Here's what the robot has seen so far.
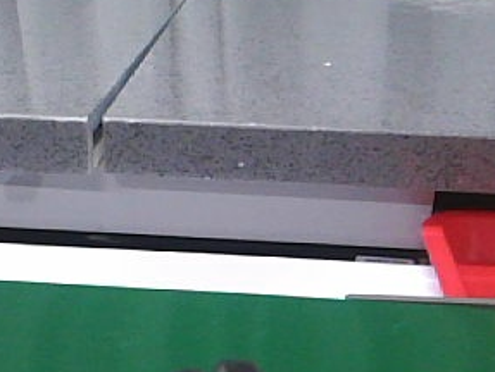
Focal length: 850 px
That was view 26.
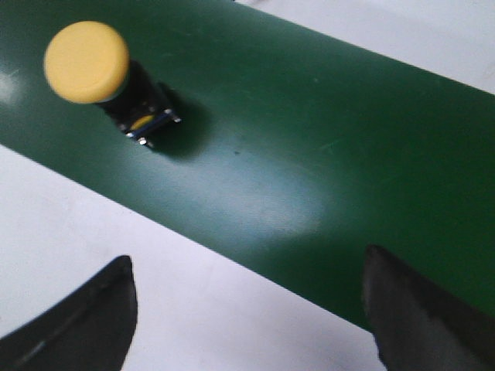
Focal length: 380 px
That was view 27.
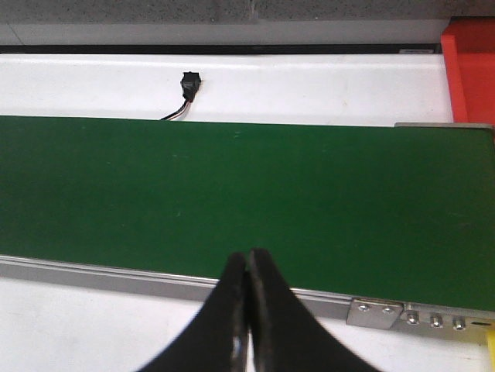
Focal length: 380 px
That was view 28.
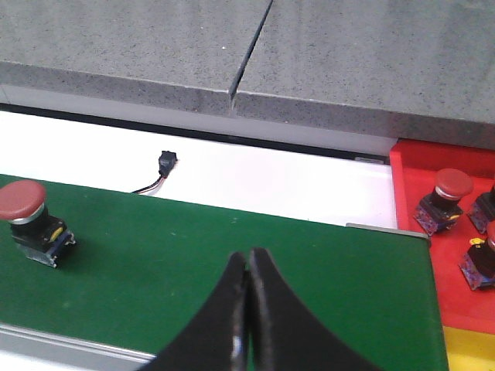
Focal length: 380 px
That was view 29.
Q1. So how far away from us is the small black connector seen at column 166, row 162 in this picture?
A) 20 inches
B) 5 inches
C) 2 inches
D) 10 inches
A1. A)

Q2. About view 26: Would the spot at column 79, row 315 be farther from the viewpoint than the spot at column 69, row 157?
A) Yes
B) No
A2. B)

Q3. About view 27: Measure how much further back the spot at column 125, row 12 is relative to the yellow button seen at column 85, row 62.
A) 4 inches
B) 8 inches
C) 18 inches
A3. A)

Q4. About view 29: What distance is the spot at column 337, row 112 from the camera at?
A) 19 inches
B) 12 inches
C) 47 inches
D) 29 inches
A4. A)

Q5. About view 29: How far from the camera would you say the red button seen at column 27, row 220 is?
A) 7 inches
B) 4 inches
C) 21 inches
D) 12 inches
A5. D)

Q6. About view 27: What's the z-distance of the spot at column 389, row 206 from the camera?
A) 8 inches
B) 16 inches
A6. A)

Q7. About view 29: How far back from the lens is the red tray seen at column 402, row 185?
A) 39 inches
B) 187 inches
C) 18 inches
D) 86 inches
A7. C)

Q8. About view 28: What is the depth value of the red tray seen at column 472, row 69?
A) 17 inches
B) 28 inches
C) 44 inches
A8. A)

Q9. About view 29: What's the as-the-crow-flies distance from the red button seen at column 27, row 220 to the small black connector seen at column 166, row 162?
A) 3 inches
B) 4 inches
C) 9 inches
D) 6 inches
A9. C)

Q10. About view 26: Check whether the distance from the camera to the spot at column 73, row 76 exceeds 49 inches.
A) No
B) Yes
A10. A)

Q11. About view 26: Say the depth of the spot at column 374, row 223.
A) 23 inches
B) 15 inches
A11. A)

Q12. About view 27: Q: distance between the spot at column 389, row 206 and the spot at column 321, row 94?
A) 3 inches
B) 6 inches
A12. A)

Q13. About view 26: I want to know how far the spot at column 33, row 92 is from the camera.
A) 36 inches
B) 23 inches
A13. B)

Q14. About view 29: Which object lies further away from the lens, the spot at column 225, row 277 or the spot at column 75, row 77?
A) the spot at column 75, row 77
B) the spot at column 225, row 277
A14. A)

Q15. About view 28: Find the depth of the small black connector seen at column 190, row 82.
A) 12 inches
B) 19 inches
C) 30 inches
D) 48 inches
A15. B)

